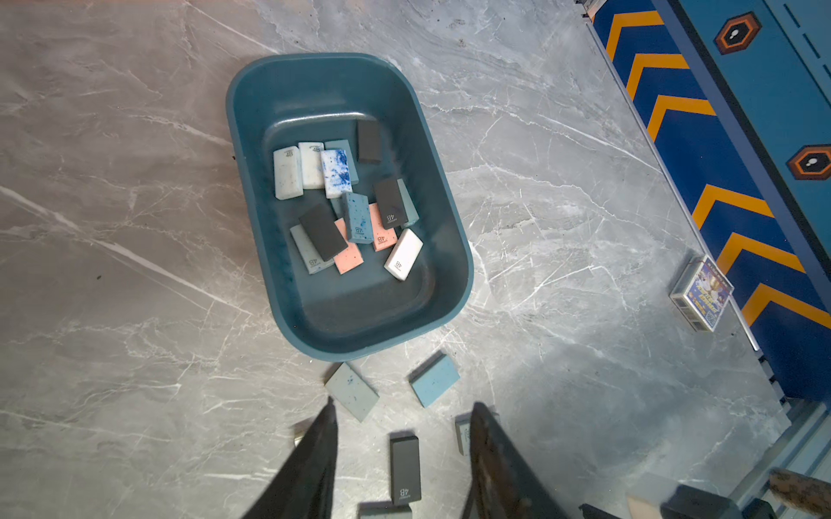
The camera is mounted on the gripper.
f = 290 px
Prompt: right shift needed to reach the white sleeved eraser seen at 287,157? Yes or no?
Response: No

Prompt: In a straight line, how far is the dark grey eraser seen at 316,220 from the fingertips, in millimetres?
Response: 204 millimetres

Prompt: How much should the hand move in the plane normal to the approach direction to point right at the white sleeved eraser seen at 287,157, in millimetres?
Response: 114 millimetres left / 40 millimetres up

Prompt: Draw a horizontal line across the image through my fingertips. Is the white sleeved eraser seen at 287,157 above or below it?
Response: Above

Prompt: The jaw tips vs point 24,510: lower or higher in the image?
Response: Higher

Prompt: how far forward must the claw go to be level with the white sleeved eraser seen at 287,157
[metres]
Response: 0.225 metres

